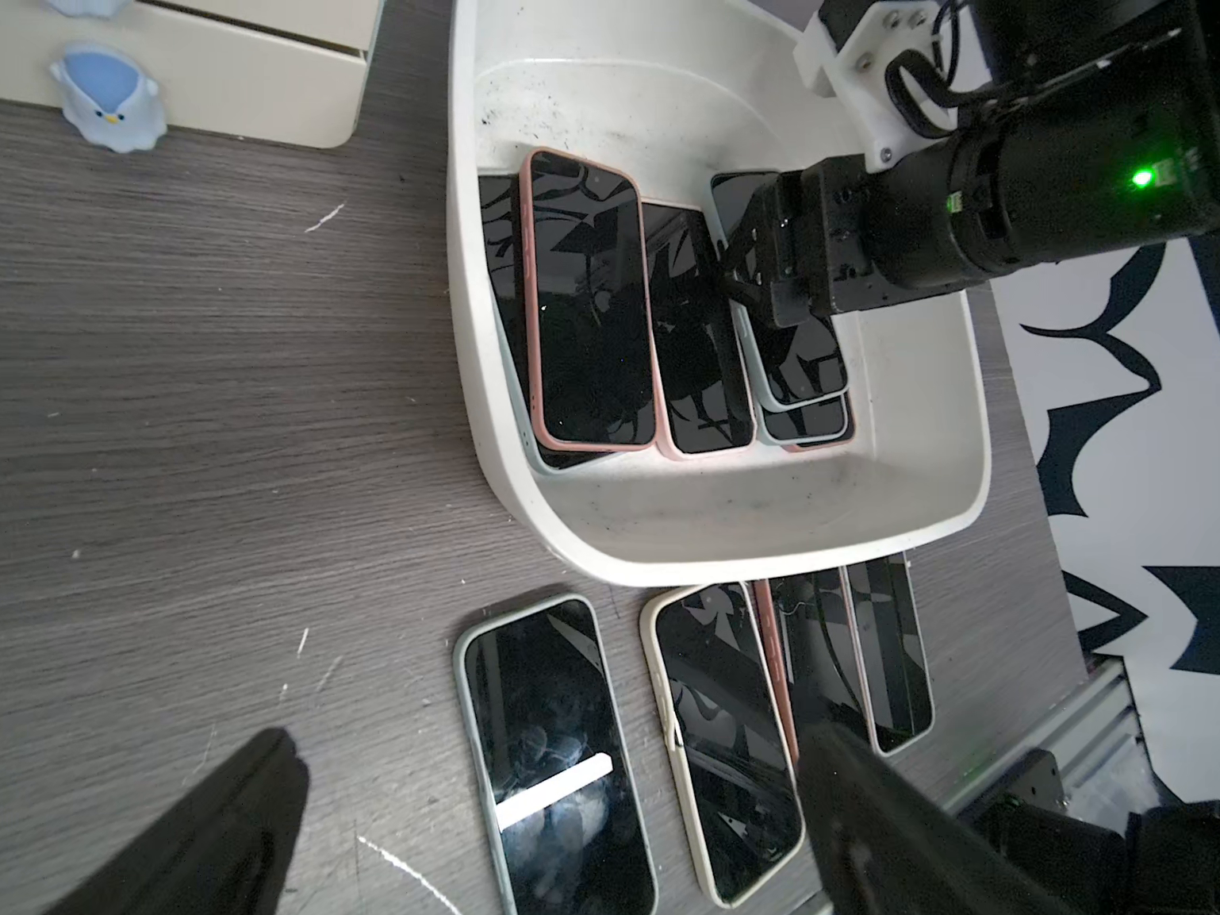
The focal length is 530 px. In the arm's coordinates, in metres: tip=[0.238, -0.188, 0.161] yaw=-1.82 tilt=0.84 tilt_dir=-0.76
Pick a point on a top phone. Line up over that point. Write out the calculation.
Top phone: at (592, 371)
Going straight down, the gripper lands at: (371, 668)
Gap right in the image ~ 0.096 m
Gap up in the image ~ 0.132 m
Image right, in the arm's axes = (cos(yaw), sin(yaw)) = (cos(-1.82), sin(-1.82)) = (-0.247, -0.969)
Image up, in the arm's axes = (-sin(yaw), cos(yaw)) = (0.969, -0.247)
Move = gap right * image right + gap up * image up = 0.096 * (-0.247, -0.969) + 0.132 * (0.969, -0.247) = (0.104, -0.126) m
Target = tip + move = (0.238, -0.188) + (0.104, -0.126) = (0.342, -0.314) m
Length of the move = sqrt(0.104**2 + (-0.126)**2) = 0.163 m
Lined up before the move (within 0.02 m)? 0.163 >= 0.02, so no
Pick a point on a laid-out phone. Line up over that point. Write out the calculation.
Laid-out phone: at (571, 855)
Going straight down, the gripper lands at: (371, 668)
Gap right in the image ~ 0.095 m
Gap up in the image ~ -0.081 m
Image right, in the arm's axes = (cos(yaw), sin(yaw)) = (cos(-1.82), sin(-1.82)) = (-0.247, -0.969)
Image up, in the arm's axes = (-sin(yaw), cos(yaw)) = (0.969, -0.247)
Move = gap right * image right + gap up * image up = 0.095 * (-0.247, -0.969) + (-0.081) * (0.969, -0.247) = (-0.102, -0.072) m
Target = tip + move = (0.238, -0.188) + (-0.102, -0.072) = (0.136, -0.260) m
Length of the move = sqrt((-0.102)**2 + (-0.072)**2) = 0.125 m
Lined up before the move (within 0.02 m)? 0.125 >= 0.02, so no
